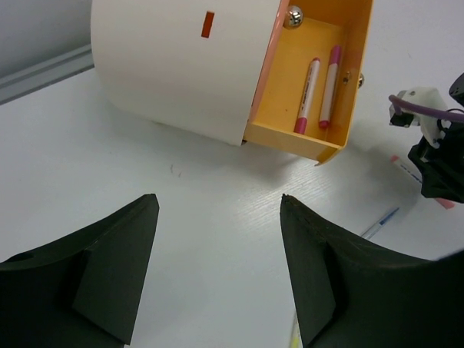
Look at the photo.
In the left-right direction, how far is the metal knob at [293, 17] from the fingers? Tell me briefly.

Close to 7 centimetres to the right.

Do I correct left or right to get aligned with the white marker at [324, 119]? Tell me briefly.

right

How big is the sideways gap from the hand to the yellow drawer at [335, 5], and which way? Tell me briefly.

Maybe 15 centimetres to the right.

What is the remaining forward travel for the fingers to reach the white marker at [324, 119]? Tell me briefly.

Still 21 centimetres.

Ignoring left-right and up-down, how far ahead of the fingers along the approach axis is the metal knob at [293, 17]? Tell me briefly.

About 22 centimetres, forward only.

